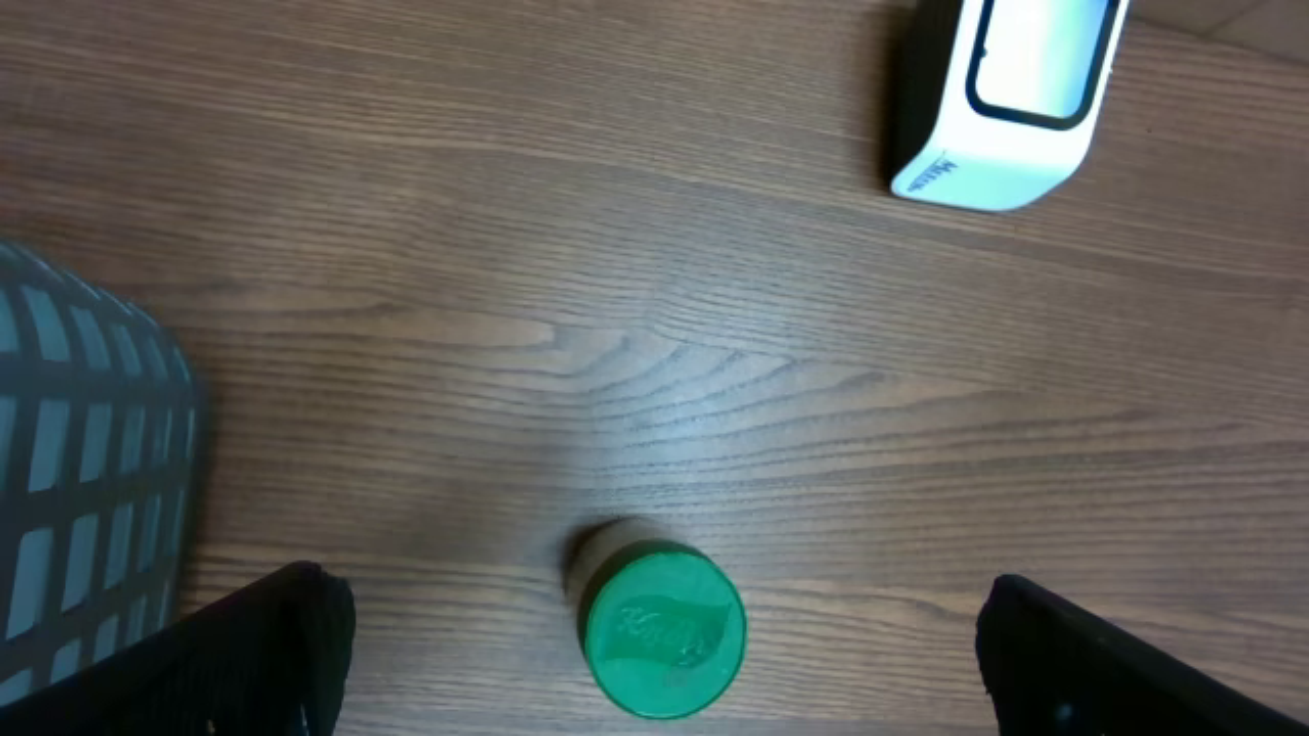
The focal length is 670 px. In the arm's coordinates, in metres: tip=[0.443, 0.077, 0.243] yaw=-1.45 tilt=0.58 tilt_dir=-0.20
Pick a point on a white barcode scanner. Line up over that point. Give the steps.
White barcode scanner: at (1007, 60)
Going straight down, the gripper lands at: (553, 481)
Offset right in the picture ≈ 0.211 m
Offset up in the picture ≈ 0.210 m
Picture right, in the arm's axes = (cos(yaw), sin(yaw)) = (cos(-1.45), sin(-1.45)) = (0.121, -0.993)
Picture up, in the arm's axes = (-sin(yaw), cos(yaw)) = (0.993, 0.121)
Move = offset right × picture right + offset up × picture up = 0.211 × (0.121, -0.993) + 0.210 × (0.993, 0.121) = (0.234, -0.184) m
Goal = tip + move = (0.443, 0.077) + (0.234, -0.184) = (0.677, -0.107) m
Length of the move = √(0.234² + (-0.184)²) = 0.298 m
Already lined up (within 0.02 m)? 0.298 ≥ 0.02, so no
